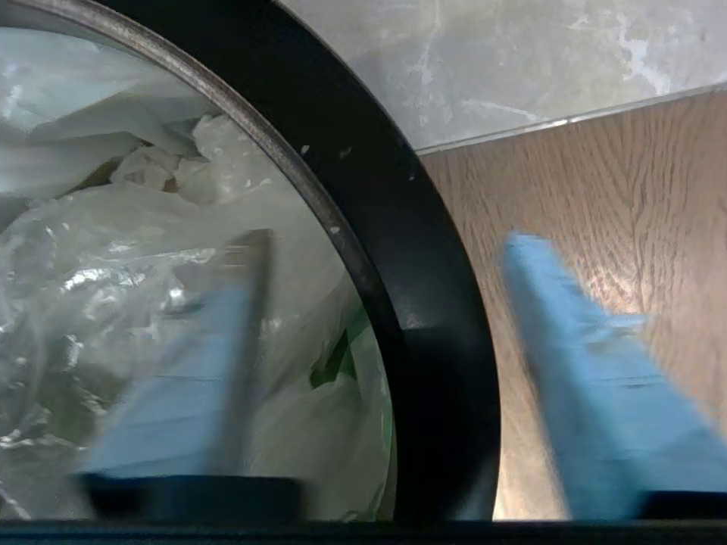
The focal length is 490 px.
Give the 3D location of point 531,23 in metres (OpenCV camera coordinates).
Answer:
(0.130, -0.193, 0.382)

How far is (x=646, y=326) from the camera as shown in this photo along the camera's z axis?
41.9 cm

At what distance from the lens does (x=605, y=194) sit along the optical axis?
402 millimetres

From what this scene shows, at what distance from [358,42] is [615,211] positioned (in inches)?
9.78

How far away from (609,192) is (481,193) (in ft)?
0.339

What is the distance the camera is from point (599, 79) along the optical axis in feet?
1.268

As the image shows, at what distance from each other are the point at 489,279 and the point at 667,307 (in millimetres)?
153

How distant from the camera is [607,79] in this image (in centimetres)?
38.6

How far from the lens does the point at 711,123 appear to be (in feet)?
1.280

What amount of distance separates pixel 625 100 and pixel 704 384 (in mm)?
251

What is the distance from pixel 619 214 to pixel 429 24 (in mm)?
216

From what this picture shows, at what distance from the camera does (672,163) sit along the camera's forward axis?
15.61 inches

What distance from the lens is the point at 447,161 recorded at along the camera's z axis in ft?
1.323

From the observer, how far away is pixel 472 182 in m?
0.404

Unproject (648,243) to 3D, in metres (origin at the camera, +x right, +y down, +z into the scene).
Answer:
(0.234, -0.024, 0.408)

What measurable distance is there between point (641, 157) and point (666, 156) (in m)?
0.019

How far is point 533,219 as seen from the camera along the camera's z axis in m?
0.407

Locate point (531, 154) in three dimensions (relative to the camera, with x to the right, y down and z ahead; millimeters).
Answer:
(136, -96, 399)
